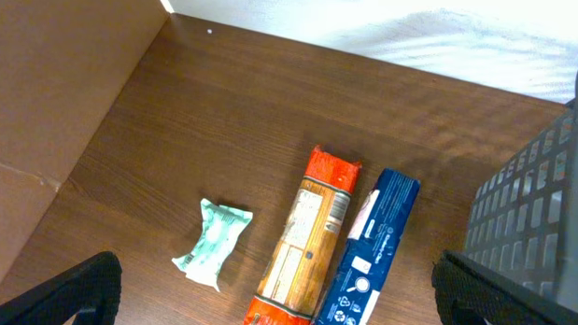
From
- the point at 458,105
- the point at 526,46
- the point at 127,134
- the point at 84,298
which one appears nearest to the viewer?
the point at 84,298

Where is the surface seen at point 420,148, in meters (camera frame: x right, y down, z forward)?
(0.218, -0.024, 0.501)

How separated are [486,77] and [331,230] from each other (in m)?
0.38

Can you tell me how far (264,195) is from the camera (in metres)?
0.50

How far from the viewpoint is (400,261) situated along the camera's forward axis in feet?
1.46

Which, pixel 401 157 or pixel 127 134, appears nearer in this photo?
pixel 401 157

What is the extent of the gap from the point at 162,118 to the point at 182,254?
25.6 centimetres

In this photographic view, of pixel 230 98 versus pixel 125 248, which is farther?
pixel 230 98

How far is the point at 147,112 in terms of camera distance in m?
0.58

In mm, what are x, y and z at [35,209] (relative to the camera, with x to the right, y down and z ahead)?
(-427, 79, 505)

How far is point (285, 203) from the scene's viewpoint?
0.49 metres

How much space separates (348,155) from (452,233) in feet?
0.64

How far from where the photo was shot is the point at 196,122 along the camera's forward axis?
0.56 m

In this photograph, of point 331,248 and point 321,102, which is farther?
point 321,102

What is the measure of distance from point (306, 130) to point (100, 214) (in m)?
0.38

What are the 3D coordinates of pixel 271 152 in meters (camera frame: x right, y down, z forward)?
(-0.031, -0.017, 0.524)

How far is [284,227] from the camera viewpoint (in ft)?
1.49

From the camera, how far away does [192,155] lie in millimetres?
537

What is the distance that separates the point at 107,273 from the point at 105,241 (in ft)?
1.61

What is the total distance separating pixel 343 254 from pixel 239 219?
16.7cm

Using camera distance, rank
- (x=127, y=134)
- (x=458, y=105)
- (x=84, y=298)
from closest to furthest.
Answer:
(x=84, y=298) → (x=458, y=105) → (x=127, y=134)

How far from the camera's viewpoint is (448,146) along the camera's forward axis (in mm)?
497

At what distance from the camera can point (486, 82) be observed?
52.3 centimetres
